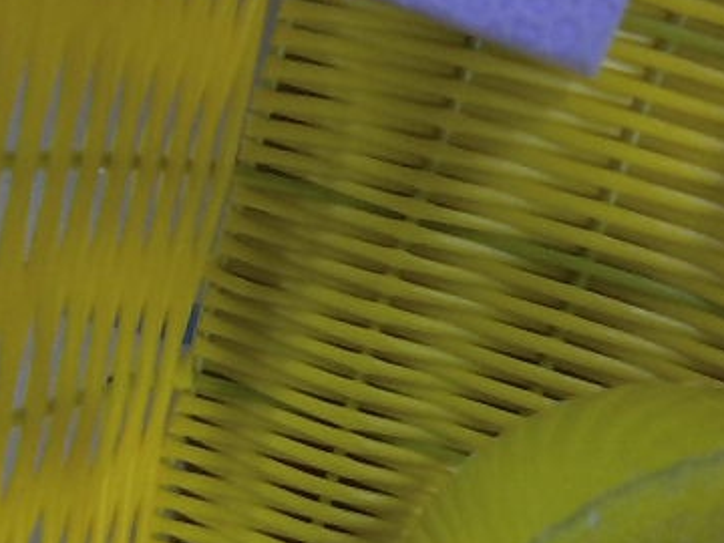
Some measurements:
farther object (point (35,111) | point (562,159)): point (562,159)
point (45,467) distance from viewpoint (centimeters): 16.7
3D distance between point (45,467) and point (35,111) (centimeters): 6.6
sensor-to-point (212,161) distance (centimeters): 17.4
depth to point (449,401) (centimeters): 18.1
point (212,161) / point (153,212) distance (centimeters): 1.5
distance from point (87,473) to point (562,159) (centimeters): 10.6
